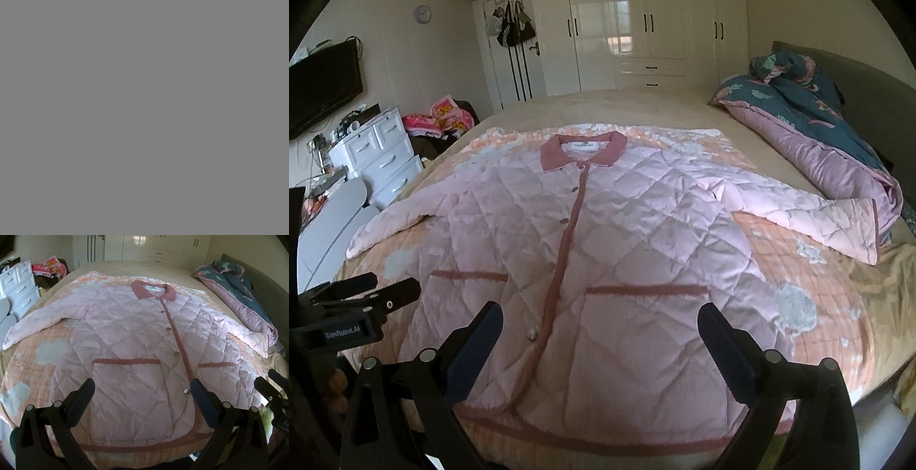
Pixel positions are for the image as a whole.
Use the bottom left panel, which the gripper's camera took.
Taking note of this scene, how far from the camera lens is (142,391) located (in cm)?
21.1

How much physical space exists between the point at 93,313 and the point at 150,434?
0.37 m

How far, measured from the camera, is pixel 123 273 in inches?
30.34

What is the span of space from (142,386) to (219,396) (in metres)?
0.18

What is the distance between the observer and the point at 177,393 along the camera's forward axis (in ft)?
0.73

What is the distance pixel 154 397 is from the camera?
208 millimetres

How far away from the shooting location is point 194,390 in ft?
0.33

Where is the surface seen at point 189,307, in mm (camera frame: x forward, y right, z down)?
(470, 206, -202)

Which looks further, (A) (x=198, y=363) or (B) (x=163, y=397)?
(A) (x=198, y=363)

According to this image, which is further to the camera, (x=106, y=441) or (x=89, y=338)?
(x=89, y=338)

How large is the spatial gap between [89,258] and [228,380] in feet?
11.76

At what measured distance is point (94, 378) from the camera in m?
0.22

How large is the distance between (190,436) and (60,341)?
413mm

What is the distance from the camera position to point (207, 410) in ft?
0.23

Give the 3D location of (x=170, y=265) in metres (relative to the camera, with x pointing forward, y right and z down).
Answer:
(2.123, 0.641, -2.014)

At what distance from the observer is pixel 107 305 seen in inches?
14.91

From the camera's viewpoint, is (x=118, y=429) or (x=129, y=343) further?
(x=129, y=343)

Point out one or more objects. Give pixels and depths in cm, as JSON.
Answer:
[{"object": "pink quilted jacket", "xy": [134, 348], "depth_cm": 27.7}]
